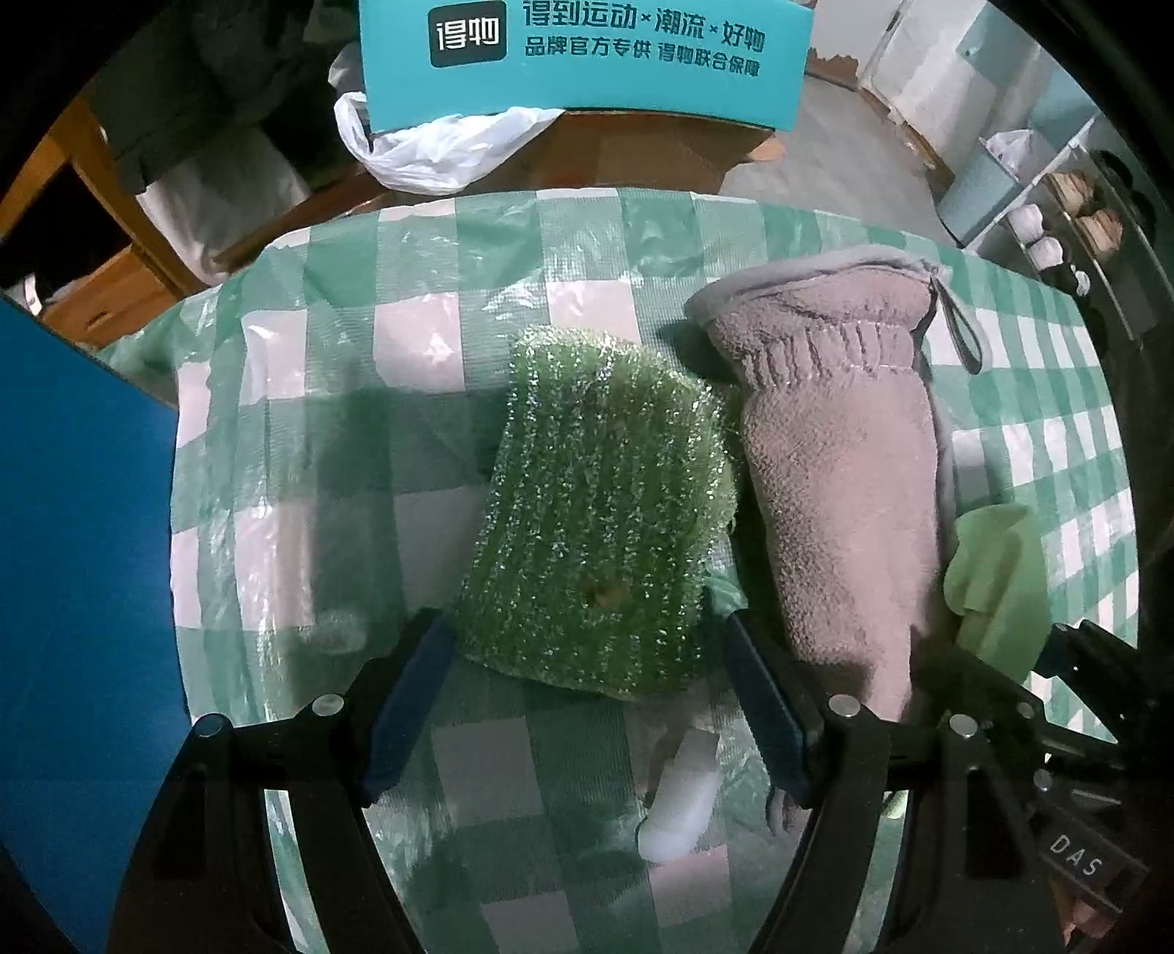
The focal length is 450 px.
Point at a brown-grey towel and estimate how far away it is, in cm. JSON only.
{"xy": [817, 336], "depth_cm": 9.6}
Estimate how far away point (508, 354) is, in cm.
13.8
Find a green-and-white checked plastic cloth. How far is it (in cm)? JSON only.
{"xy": [340, 376], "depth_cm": 12.5}
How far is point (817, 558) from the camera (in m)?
0.095
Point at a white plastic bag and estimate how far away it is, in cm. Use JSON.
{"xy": [446, 153], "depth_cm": 23.8}
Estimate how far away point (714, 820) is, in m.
0.122
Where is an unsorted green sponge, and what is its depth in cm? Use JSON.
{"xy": [609, 508], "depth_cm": 12.0}
